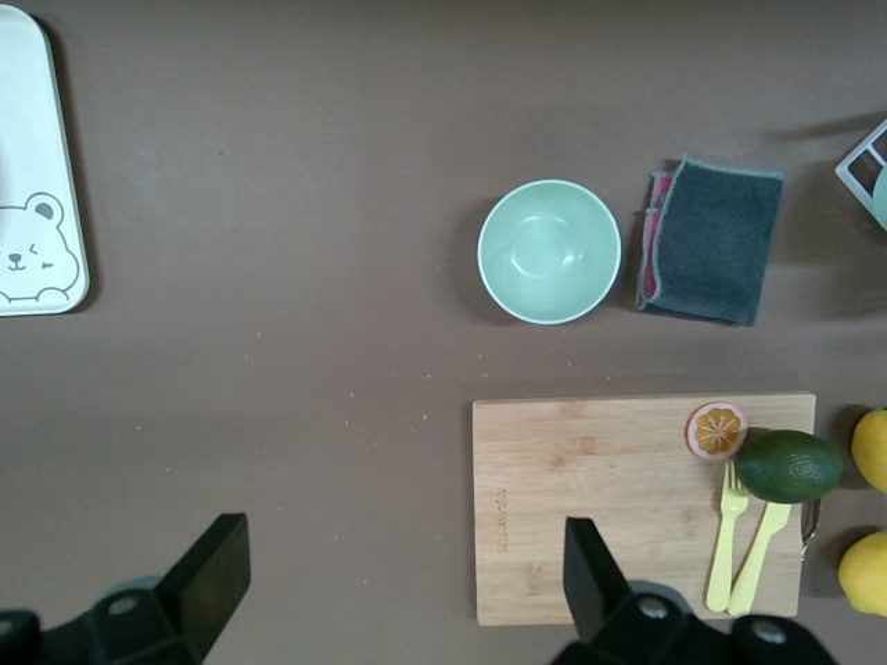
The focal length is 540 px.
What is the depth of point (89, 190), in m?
0.49
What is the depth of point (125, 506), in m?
0.55
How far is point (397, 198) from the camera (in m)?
0.49
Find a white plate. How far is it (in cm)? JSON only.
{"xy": [45, 277], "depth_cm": 50.3}
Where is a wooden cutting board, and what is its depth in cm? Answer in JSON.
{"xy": [607, 460], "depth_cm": 51.7}
